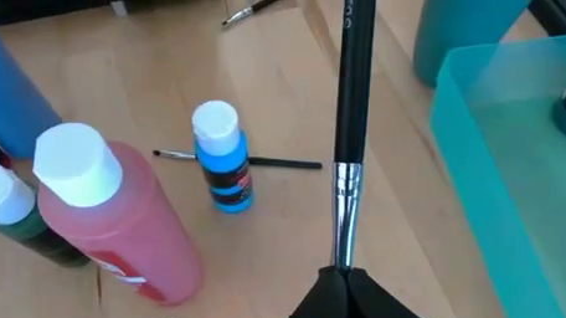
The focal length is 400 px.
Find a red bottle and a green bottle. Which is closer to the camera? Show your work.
Red bottle: pixel (118, 227), depth ≈ 16.9 cm
Green bottle: pixel (14, 209), depth ≈ 22.3 cm
Comparison: 16.9 < 22.3
Closer: red bottle
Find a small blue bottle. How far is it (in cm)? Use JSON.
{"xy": [220, 152], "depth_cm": 24.7}
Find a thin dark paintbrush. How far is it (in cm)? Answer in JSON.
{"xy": [350, 97], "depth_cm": 10.3}
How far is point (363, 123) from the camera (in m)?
0.106
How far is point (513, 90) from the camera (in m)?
0.372
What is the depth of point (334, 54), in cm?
39.5
